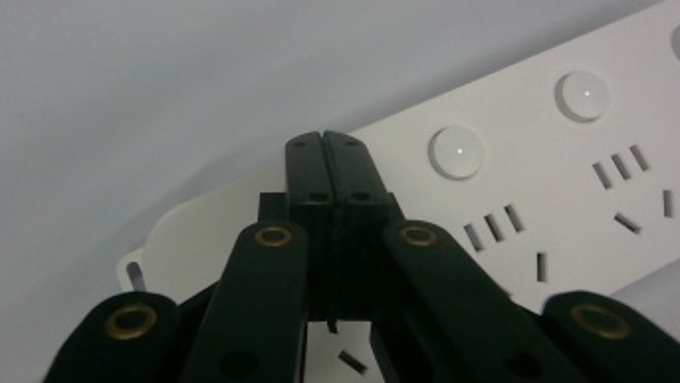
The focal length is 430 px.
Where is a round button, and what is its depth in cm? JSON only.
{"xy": [456, 149], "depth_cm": 11.9}
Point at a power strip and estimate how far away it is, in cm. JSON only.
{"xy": [550, 161], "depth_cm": 12.1}
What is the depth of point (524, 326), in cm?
5.5
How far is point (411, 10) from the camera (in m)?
0.162
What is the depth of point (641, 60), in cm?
12.8
